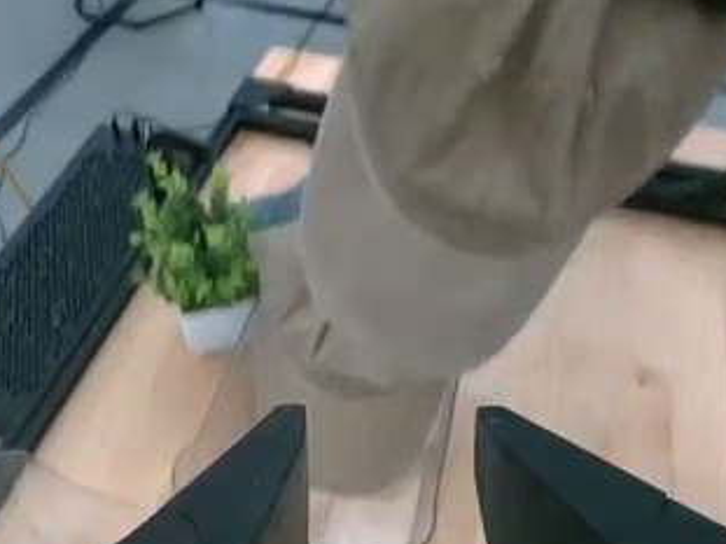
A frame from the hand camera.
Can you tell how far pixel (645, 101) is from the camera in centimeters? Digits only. 31
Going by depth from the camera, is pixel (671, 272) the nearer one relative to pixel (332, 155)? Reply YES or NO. NO
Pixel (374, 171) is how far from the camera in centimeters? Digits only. 34
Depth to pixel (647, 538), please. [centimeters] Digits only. 7
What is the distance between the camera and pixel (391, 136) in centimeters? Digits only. 32
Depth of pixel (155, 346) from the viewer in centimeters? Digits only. 67
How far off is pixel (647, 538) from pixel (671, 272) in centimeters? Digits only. 77
